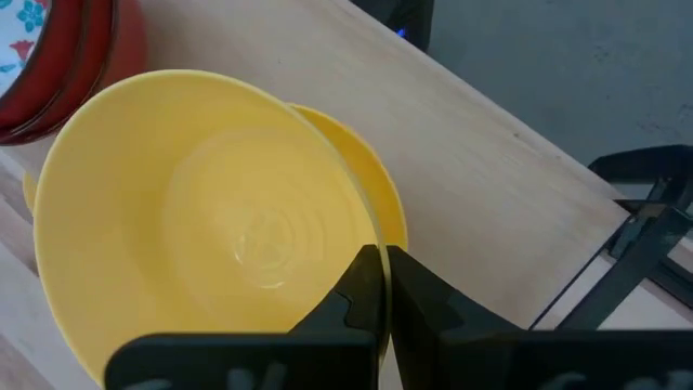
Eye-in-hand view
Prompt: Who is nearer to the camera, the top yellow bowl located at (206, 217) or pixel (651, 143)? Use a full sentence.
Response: Comparing the top yellow bowl located at (206, 217) with pixel (651, 143), the nearer to the camera is the top yellow bowl located at (206, 217).

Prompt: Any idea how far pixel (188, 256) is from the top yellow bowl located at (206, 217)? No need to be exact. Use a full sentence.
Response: Pixel (188, 256) and the top yellow bowl located at (206, 217) sit about 2 cm from each other.

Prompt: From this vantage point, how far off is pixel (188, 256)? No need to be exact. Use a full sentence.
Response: Along the camera's viewing axis, pixel (188, 256) is 15 cm out.

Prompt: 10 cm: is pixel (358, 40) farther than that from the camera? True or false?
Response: true

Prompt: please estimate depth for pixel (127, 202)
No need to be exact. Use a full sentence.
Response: Along the camera's viewing axis, pixel (127, 202) is 14 cm out.

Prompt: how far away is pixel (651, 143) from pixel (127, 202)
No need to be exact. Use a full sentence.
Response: A string stretched from pixel (127, 202) to pixel (651, 143) would measure 131 cm.

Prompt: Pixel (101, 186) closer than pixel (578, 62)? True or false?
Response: true

